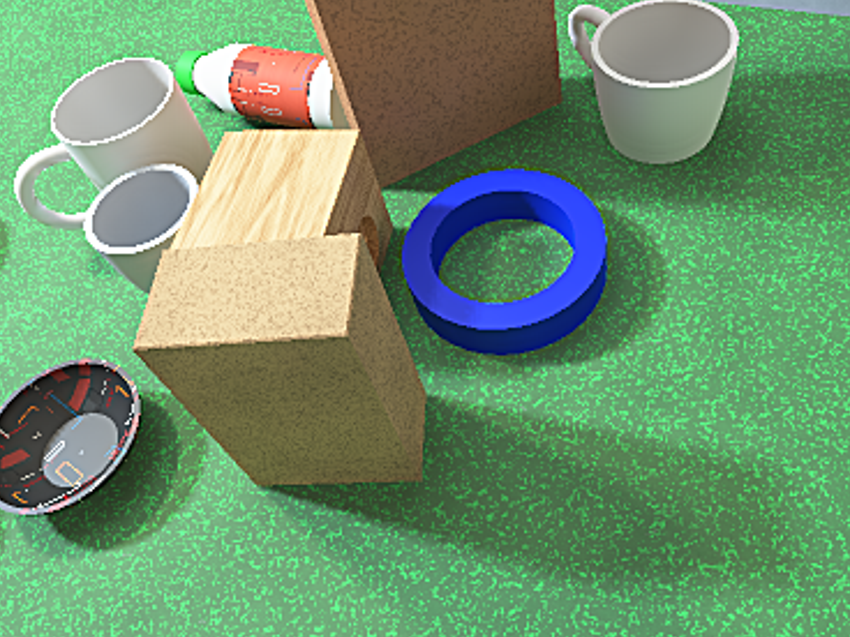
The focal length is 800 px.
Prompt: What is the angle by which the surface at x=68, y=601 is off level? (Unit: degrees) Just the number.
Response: 0

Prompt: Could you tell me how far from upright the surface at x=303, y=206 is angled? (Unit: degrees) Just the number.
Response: 90

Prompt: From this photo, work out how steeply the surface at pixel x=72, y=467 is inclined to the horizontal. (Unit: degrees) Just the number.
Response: 0

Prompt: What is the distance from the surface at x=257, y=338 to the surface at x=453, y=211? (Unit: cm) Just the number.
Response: 18.5

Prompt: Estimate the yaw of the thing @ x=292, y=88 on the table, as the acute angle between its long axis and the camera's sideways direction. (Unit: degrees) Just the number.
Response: 25

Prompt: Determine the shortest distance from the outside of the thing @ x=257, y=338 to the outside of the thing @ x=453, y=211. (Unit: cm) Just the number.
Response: 3.1

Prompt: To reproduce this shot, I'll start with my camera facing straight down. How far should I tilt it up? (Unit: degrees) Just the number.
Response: 36

